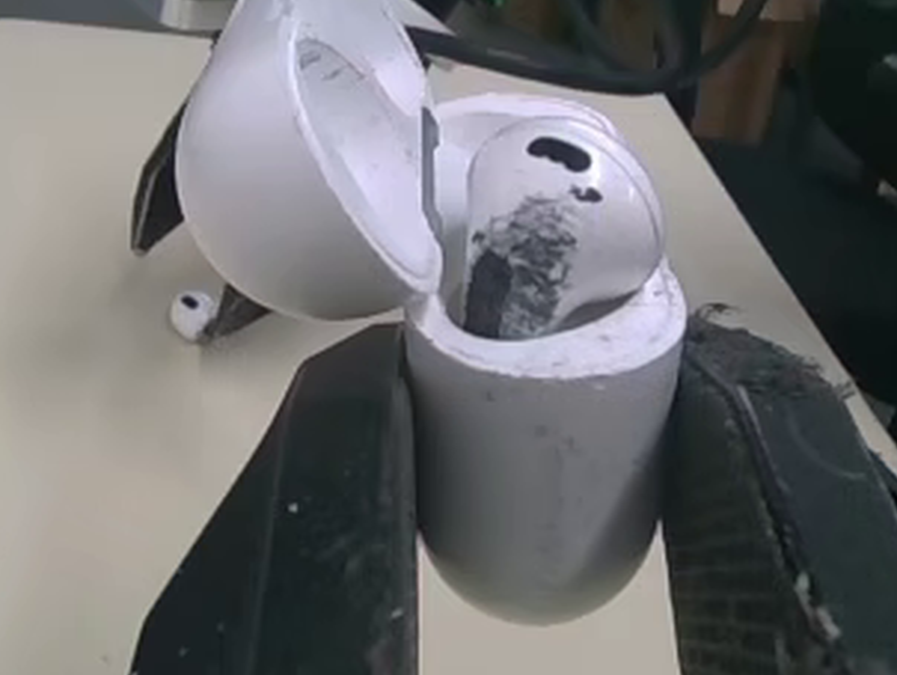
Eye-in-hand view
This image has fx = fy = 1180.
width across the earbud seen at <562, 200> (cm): 1.4
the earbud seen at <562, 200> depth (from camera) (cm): 8.4
